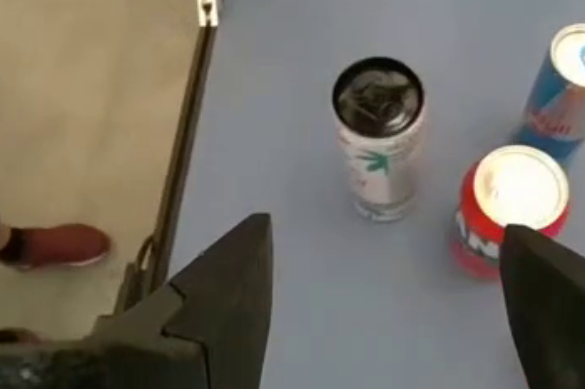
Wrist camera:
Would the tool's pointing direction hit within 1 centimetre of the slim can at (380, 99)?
no
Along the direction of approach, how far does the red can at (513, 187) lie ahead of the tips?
19.9 centimetres.
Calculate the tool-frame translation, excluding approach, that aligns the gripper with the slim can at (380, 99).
Move 1.1 centimetres right and 2.4 centimetres down.
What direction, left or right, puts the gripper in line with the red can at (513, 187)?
My answer: right.
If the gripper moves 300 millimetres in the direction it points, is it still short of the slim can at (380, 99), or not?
no
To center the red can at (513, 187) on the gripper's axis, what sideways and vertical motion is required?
You'd move 9.0 centimetres right and 7.4 centimetres down.
